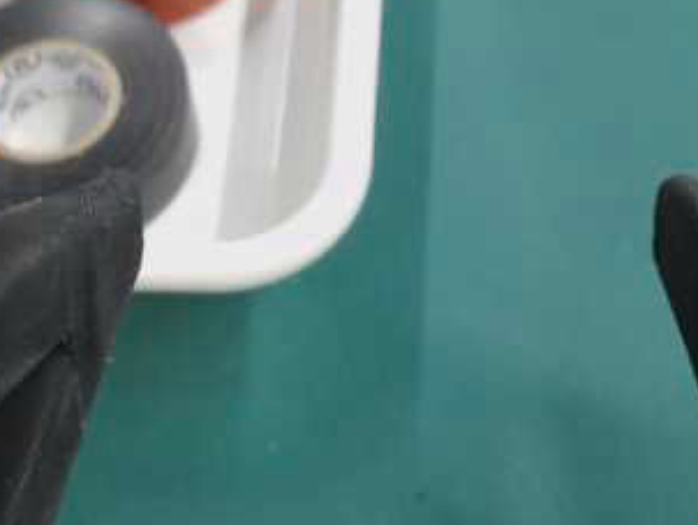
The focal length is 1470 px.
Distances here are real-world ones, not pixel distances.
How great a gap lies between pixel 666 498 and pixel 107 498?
4.83 inches

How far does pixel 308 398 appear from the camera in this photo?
1.118 feet

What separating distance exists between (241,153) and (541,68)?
8.3 centimetres

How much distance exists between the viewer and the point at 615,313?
348mm

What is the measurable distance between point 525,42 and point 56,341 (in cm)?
27.2

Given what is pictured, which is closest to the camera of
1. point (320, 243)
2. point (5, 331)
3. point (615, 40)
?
point (5, 331)

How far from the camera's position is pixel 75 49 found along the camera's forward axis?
14.67 inches

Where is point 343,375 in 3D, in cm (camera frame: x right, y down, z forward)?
(-0.1, 2.6, 34.3)

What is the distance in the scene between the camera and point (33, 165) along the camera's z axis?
354 millimetres

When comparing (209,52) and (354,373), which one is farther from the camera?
(209,52)

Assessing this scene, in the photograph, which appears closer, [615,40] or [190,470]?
[190,470]

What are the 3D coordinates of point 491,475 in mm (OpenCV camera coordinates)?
(31, 47, 329)

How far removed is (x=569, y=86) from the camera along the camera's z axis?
38.3 centimetres

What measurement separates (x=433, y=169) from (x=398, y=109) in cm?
2.1

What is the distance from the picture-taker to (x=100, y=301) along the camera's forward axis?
5.96 inches

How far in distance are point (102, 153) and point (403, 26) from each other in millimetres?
93

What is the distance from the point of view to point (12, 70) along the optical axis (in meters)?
0.373

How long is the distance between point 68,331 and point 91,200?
15 mm

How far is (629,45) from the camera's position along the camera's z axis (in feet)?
1.277

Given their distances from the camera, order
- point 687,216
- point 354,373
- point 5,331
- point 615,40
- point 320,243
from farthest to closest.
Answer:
point 615,40 > point 354,373 > point 320,243 > point 687,216 > point 5,331

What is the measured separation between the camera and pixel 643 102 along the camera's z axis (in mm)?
379

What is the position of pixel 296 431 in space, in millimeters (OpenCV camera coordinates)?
(-12, 38, 337)

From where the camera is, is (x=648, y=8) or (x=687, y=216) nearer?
(x=687, y=216)
